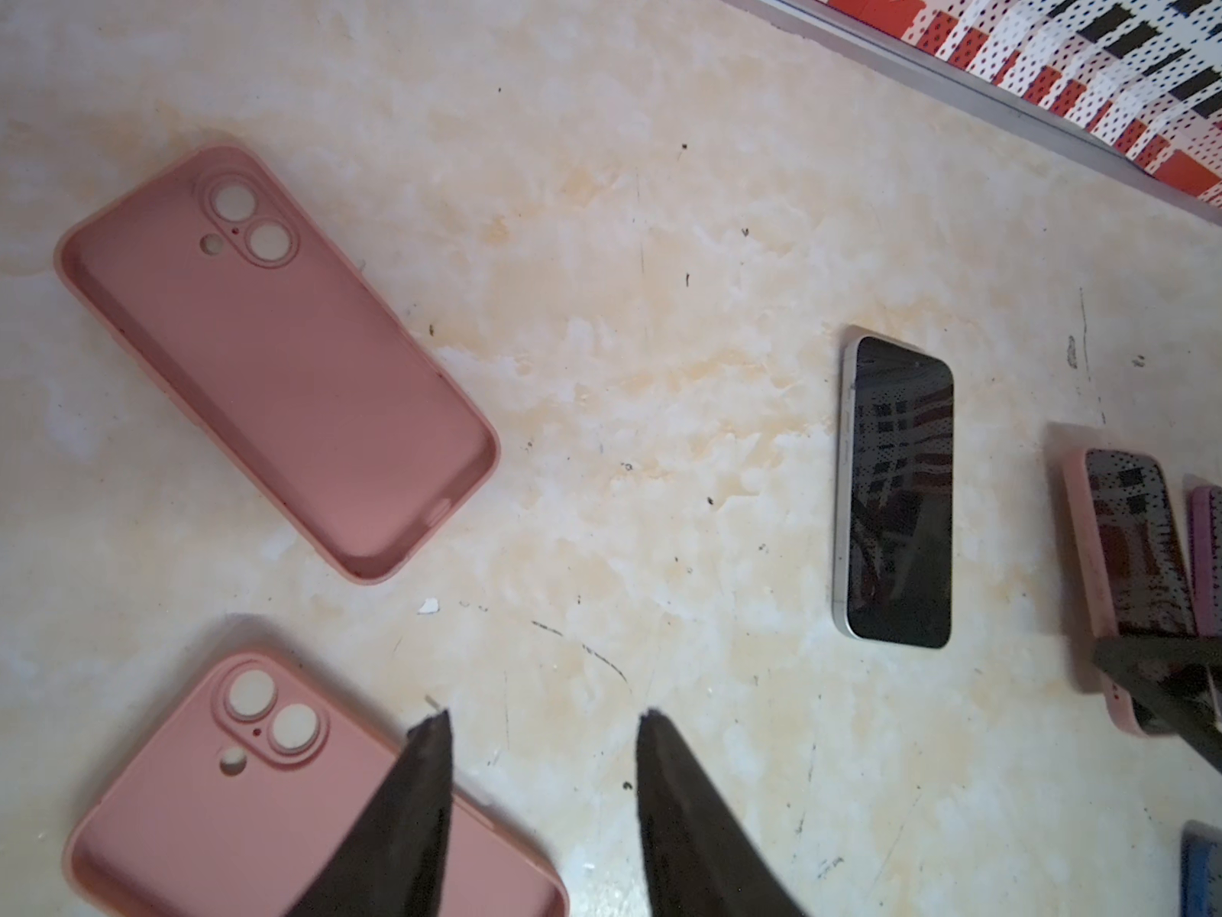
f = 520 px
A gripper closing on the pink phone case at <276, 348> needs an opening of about 8 cm.
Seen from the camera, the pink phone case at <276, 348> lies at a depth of 19 cm.
